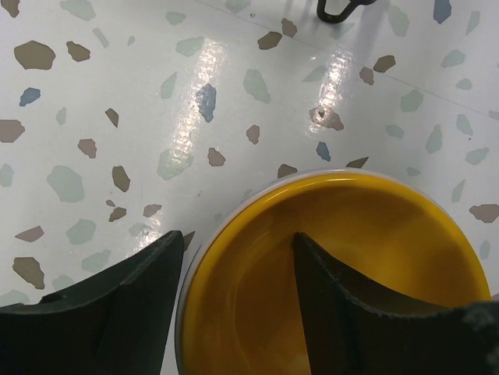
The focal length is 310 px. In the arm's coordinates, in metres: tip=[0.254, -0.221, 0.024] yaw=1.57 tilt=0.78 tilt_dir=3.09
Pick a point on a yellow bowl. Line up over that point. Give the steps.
Yellow bowl: at (239, 320)
Going straight down, the gripper lands at: (237, 240)
Gap right in the picture ≈ 0.001 m
Gap up in the picture ≈ -0.037 m
Picture right, in the arm's axes = (cos(yaw), sin(yaw)) = (cos(1.57), sin(1.57)) = (0.001, 1.000)
Picture up, in the arm's axes = (-sin(yaw), cos(yaw)) = (-1.000, 0.001)
Move = gap right × picture right + gap up × picture up = 0.001 × (0.001, 1.000) + (-0.037) × (-1.000, 0.001) = (0.037, 0.001) m
Goal = tip + move = (0.254, -0.221) + (0.037, 0.001) = (0.291, -0.220) m
Distance to move = √(0.037² + 0.001²) = 0.037 m
Lined up to begin with (within 0.02 m)? 0.037 ≥ 0.02, so no
